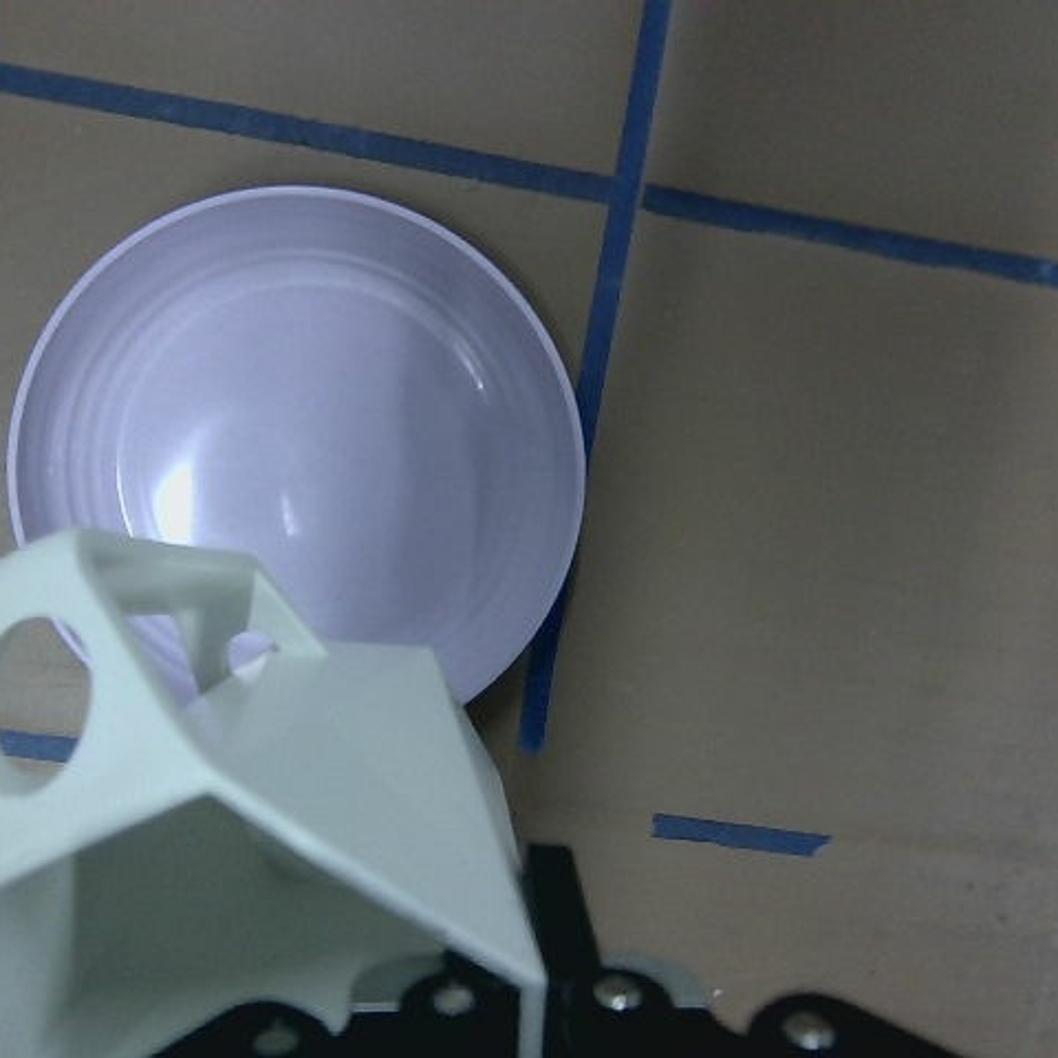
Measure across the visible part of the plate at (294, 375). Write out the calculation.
Real size ≈ 19.1 cm
Edges: (51, 318), (580, 506)
Apparent size = √((580 − 51)² + (506 − 318)²) = 561 px
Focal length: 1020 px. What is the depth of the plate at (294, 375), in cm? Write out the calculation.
Depth = focal length × real size ÷ apparent size = 1020 × 19.1 ÷ 561 = 34.7 cm
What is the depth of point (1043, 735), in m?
0.41
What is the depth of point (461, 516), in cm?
37.2
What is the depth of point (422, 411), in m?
0.37
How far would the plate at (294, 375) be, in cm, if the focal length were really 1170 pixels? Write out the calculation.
Depth = focal length × real size ÷ apparent size = 1170 × 19.1 ÷ 561 = 39.8 cm
